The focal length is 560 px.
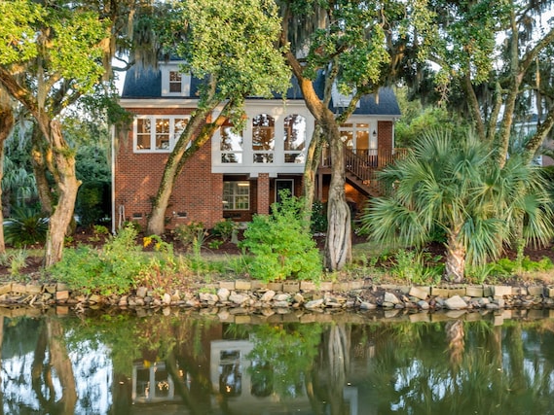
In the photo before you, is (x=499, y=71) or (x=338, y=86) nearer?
(x=338, y=86)

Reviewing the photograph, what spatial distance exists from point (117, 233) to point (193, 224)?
2.67 meters

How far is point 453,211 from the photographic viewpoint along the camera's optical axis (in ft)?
35.6

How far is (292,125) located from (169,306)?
10.4 m

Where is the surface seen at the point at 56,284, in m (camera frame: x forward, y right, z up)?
(11.33, -4.49, -1.57)

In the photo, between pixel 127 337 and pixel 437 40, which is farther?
pixel 437 40

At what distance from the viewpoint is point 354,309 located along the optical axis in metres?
10.8

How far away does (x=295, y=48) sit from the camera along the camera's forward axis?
15.8 m

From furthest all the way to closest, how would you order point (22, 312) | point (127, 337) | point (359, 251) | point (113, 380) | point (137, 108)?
1. point (137, 108)
2. point (359, 251)
3. point (22, 312)
4. point (127, 337)
5. point (113, 380)

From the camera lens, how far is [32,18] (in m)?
10.4

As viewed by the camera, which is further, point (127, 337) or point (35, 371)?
point (127, 337)

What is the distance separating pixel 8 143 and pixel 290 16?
1948cm

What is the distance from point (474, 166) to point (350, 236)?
3.08 meters

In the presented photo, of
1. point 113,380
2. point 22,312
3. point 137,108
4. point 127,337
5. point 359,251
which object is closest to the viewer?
point 113,380

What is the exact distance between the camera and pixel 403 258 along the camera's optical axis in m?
11.6

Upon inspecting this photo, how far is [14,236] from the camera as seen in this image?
15781 mm

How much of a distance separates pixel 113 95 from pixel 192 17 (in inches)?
267

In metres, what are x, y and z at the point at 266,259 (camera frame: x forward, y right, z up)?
(10.87, -0.21, -1.02)

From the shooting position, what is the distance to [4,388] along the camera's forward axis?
261 inches

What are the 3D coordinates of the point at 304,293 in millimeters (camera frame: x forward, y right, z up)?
(11244, 548, -1724)

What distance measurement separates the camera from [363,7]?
37.3 feet

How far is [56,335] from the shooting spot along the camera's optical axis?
887 centimetres

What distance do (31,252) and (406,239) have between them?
9.55 metres
